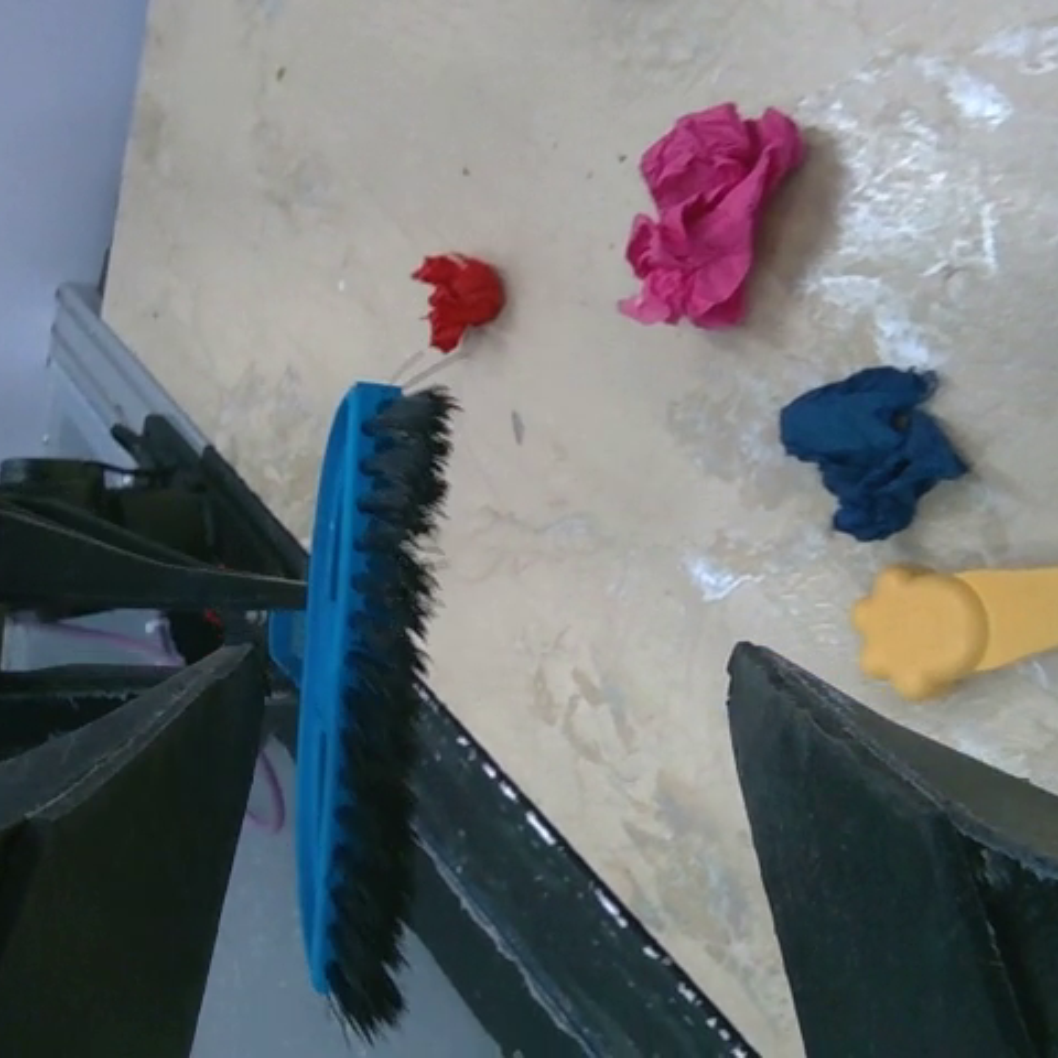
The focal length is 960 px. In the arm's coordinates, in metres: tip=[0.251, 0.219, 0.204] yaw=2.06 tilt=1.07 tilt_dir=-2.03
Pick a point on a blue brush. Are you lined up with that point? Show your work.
Blue brush: at (347, 655)
Where the gripper would land if lowered straight down: (944, 626)
Error right in the image ≈ -0.024 m
Error up in the image ≈ 0.007 m, ignoring height (the point only appears below the landing spot because of the viewpoint)
Image right, in the arm's axes = (cos(yaw), sin(yaw)) = (cos(2.06), sin(2.06)) = (-0.470, 0.883)
Image up, in the arm's axes = (-sin(yaw), cos(yaw)) = (-0.883, -0.470)
Move = error right × image right + error up × image up = -0.024 × (-0.470, 0.883) + 0.007 × (-0.883, -0.470) = (0.005, -0.024) m
Target = tip + move = (0.251, 0.219) + (0.005, -0.024) = (0.256, 0.195) m
Distance to move = √(0.005² + (-0.024)²) = 0.025 m
Lined up (within 0.02 m)? 0.025 ≥ 0.02, so no
